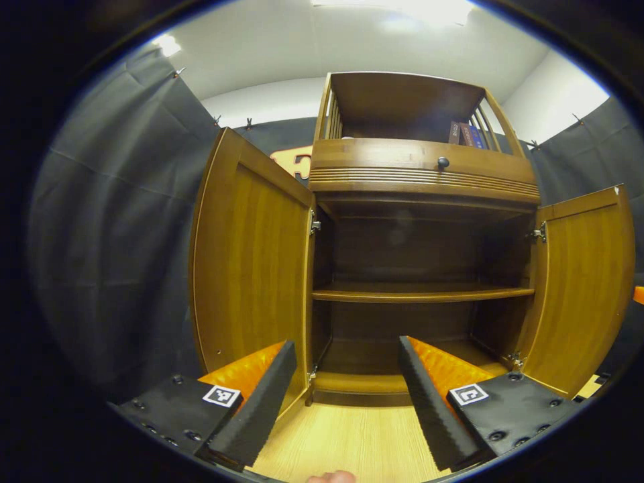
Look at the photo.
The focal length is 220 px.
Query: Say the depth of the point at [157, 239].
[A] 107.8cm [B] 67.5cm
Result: B
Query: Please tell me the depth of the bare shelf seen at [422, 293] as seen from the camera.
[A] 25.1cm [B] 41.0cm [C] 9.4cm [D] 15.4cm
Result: B
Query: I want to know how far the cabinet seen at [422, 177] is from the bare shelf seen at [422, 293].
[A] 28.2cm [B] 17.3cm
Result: A
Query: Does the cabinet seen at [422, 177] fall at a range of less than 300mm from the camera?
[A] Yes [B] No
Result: B
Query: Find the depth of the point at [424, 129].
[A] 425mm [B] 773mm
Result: B
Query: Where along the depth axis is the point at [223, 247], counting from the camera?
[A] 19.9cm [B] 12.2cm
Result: A
